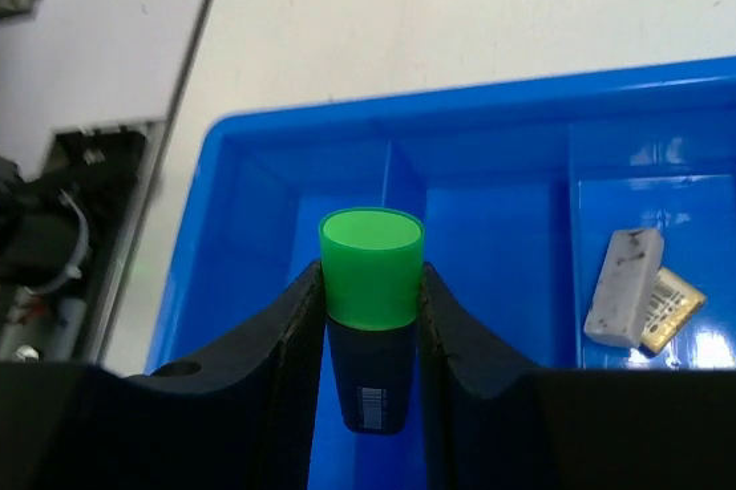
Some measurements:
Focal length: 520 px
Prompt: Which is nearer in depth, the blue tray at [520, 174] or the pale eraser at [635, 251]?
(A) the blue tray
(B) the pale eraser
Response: (B)

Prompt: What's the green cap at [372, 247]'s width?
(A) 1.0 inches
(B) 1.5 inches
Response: (A)

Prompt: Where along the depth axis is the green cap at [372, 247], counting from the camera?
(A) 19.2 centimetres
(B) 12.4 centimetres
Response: (B)

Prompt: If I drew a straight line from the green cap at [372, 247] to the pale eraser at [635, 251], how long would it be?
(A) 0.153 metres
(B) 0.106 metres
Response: (A)

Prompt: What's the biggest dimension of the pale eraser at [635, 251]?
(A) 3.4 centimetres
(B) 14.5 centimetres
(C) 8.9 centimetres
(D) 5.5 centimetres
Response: (D)

